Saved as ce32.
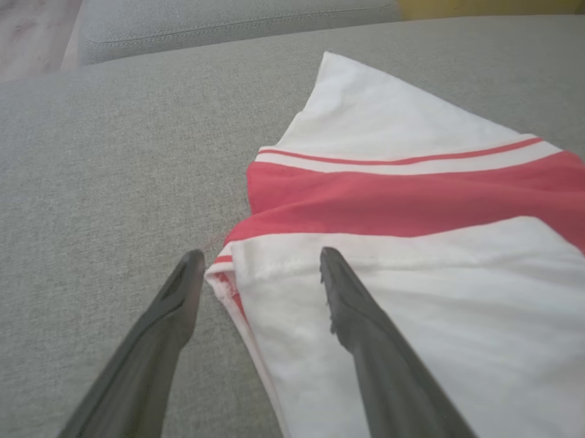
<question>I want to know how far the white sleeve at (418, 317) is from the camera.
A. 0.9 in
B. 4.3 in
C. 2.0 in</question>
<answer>B</answer>
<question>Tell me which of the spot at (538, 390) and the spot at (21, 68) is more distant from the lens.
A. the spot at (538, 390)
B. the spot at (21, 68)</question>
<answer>B</answer>
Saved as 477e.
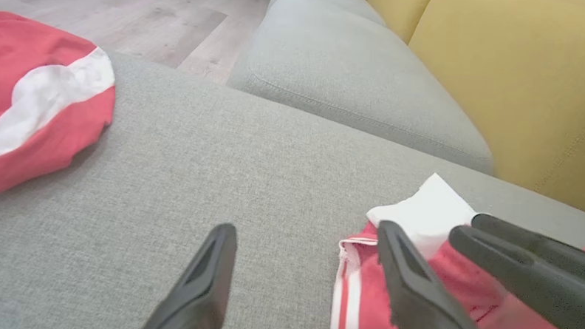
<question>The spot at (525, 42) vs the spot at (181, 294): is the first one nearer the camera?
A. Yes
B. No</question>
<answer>B</answer>
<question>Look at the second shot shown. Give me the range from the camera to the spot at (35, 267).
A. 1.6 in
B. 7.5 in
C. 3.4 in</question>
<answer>B</answer>
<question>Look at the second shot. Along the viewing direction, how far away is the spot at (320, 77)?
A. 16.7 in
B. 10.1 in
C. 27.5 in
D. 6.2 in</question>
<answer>C</answer>
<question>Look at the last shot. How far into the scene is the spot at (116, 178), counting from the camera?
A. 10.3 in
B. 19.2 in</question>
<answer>A</answer>
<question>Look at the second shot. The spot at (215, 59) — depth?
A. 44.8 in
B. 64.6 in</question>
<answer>B</answer>
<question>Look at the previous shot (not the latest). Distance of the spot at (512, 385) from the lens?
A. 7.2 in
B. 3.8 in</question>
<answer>B</answer>
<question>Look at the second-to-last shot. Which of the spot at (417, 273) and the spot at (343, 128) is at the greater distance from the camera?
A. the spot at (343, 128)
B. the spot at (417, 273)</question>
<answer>A</answer>
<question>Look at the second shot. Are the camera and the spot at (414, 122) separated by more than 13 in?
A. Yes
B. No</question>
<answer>A</answer>
